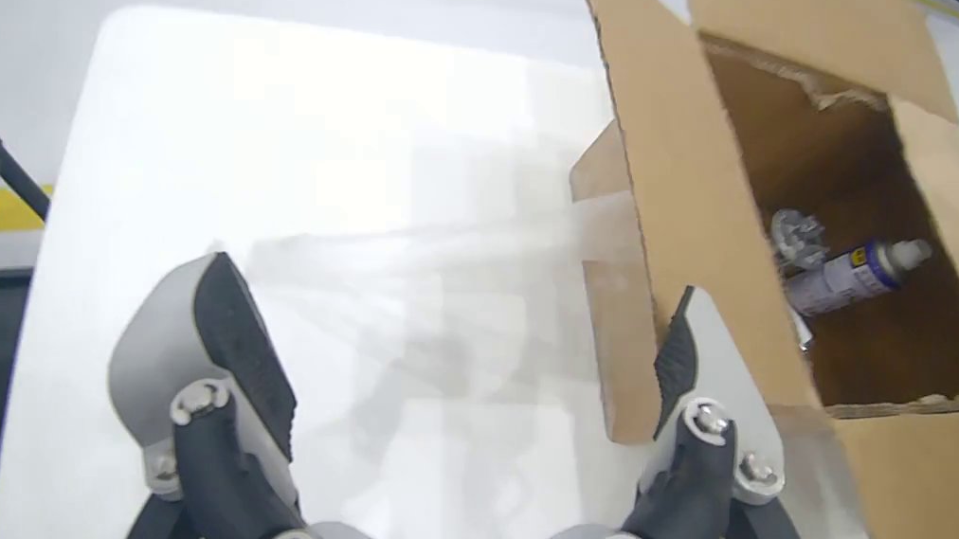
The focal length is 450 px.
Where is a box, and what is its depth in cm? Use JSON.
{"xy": [802, 87], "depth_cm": 32.8}
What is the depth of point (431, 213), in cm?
36.3
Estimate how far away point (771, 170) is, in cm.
41.7
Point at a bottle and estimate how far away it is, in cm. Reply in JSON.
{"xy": [874, 267], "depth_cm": 35.1}
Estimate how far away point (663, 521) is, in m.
0.07
